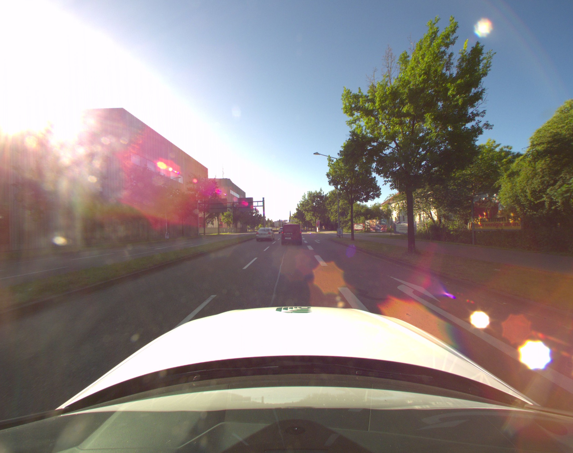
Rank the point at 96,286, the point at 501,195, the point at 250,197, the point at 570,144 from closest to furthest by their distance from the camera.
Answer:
the point at 570,144
the point at 96,286
the point at 501,195
the point at 250,197

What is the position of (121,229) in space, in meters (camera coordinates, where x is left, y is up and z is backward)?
(27.05, -0.63, -34.37)

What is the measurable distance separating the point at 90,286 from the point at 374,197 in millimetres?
19321

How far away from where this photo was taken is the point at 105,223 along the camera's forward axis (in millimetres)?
31468

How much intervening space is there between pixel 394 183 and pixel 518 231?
8.22 meters

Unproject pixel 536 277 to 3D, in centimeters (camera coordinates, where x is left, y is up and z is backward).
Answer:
(-630, -131, -549)

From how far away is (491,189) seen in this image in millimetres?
13635

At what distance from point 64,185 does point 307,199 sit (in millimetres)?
39716

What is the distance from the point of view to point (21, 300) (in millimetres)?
4041

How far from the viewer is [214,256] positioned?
1156 cm

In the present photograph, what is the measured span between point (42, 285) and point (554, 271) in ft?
43.4

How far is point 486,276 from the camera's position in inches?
218

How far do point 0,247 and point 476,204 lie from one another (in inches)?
1627

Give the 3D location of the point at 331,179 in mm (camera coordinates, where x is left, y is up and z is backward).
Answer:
(-3871, 4278, -20130)

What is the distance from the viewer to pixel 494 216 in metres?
14.6

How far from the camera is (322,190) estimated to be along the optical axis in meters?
48.6

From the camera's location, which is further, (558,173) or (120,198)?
(120,198)

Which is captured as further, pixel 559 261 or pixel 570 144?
pixel 559 261

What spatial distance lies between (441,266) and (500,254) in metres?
4.03

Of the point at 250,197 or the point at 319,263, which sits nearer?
the point at 319,263

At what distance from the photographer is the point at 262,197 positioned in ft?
154

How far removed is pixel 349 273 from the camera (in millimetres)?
6968

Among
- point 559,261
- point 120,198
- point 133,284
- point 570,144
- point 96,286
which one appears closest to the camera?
point 570,144
